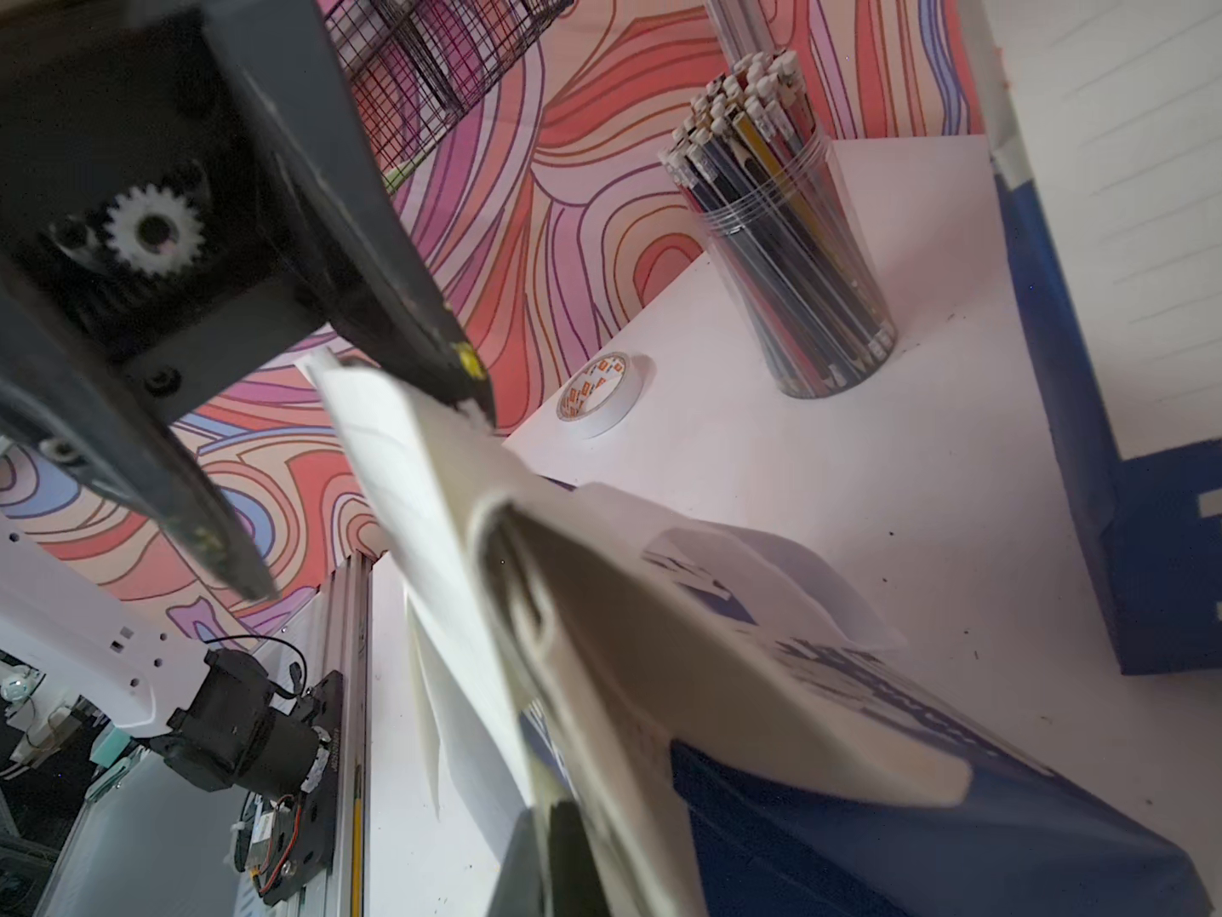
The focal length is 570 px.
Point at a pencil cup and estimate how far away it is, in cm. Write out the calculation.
Location: (781, 258)
Edges: (761, 183), (840, 391)
Size in pixels = sqrt((840 - 761)^2 + (391 - 183)^2) = 222 px
Physical size ≈ 14.6 cm
Depth = focal length * physical size / size in pixels = 570 * 14.6 / 222 = 37.5 cm
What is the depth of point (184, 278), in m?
0.13
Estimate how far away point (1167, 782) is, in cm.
20.0
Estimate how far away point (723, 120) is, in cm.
30.9
